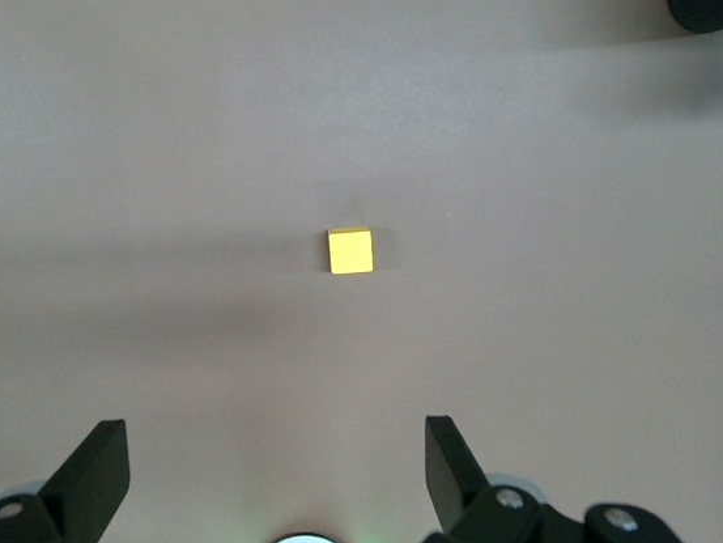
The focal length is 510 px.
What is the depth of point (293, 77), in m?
0.616
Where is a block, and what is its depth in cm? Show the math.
Location: (349, 250)
Endpoints: (351, 227), (351, 274)
Size in the image = 274 - 227 = 47 px
Actual size ~ 5.6 cm
Depth = focal length * actual size / size in the image = 510 * 5.6 / 47 = 60.8 cm
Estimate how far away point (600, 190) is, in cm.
62.9
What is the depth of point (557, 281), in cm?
65.1
